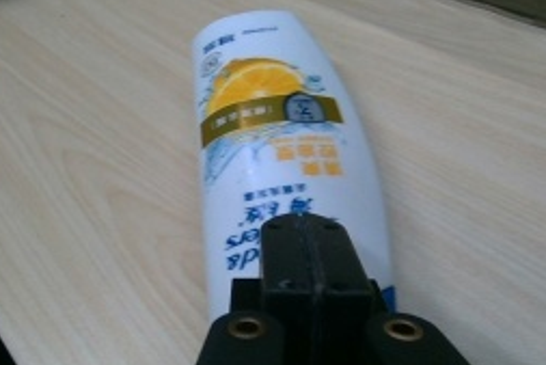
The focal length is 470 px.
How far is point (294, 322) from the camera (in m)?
0.075
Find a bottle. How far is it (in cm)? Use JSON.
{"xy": [285, 150], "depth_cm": 15.2}
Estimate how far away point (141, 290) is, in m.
0.177
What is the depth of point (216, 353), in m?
0.064
